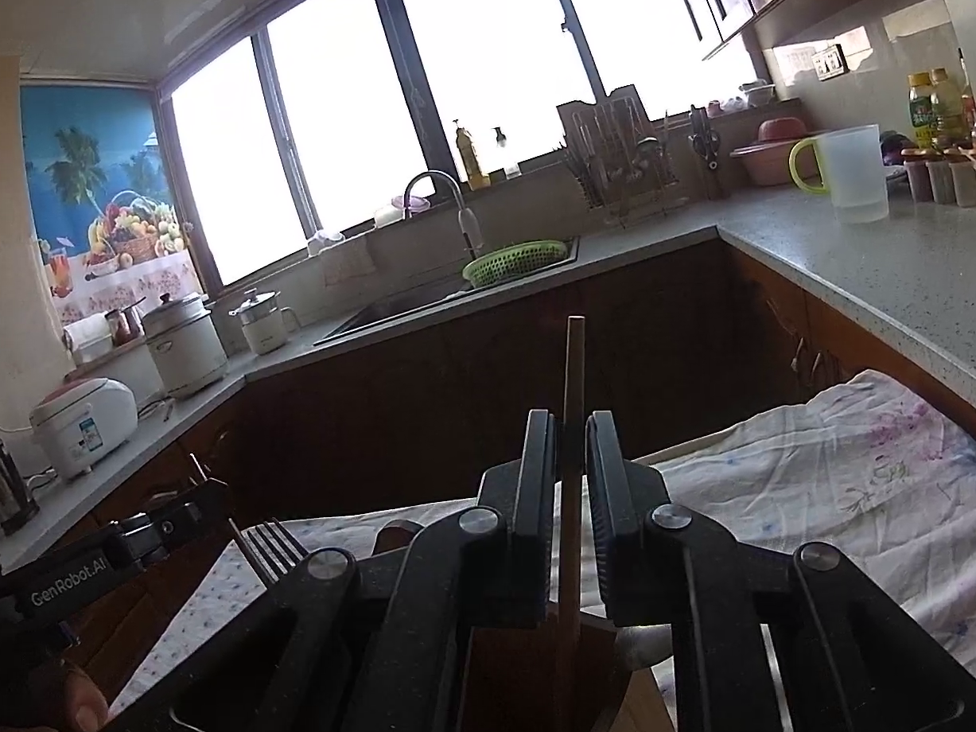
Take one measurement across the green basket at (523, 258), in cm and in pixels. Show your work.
Real size ≈ 26.9 cm
Edge pixels: (464, 278), (566, 244)
Size in the image = √((566 − 464)² + (278 − 244)²) = 108 px
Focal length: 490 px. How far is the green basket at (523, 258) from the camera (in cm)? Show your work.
Depth = focal length × real size ÷ size in the image = 490 × 26.9 ÷ 108 = 122.0 cm
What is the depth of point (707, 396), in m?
1.10
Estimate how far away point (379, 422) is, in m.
1.20
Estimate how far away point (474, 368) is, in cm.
114.3
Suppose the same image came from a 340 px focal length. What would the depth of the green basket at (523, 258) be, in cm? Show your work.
Depth = focal length × real size ÷ size in the image = 340 × 26.9 ÷ 108 = 84.7 cm
